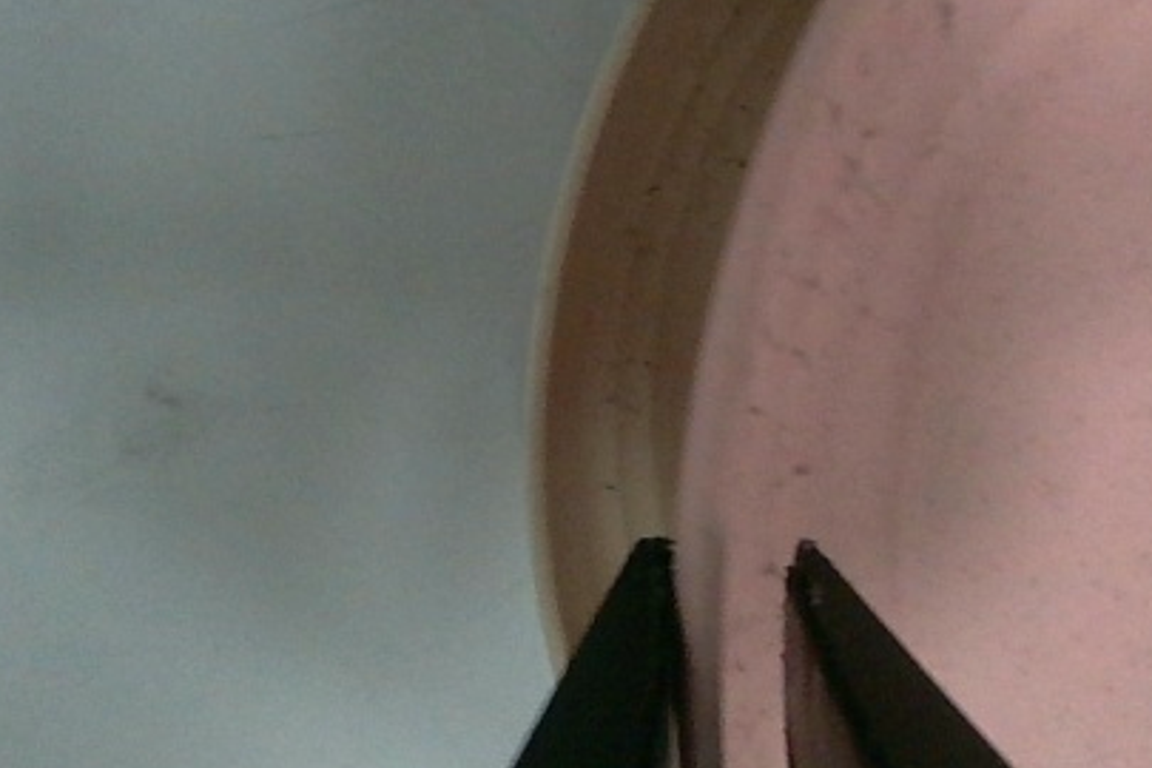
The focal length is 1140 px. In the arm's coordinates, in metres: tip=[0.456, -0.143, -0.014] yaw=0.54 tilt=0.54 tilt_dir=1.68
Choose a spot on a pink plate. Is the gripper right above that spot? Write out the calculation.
Pink plate: pixel (1110, 328)
Spot straight below the gripper: (701, 548)
Gap right in the image: about 0.053 m
Gap up in the image: about 0.019 m
Image right, in the arm's axes = (cos(yaw), sin(yaw)) = (cos(0.54), sin(0.54)) = (0.858, 0.514)
Image up, in the arm's axes = (-sin(yaw), cos(yaw)) = (-0.514, 0.858)
Move = gap right * image right + gap up * image up = 0.053 * (0.858, 0.514) + 0.019 * (-0.514, 0.858) = (0.036, 0.044) m
New position = tip + move = (0.456, -0.143) + (0.036, 0.044) = (0.492, -0.099) m
Distance to move = sqrt(0.036^2 + 0.044^2) = 0.057 m
Lined up (within 0.02 m)? 0.057 >= 0.02, so no
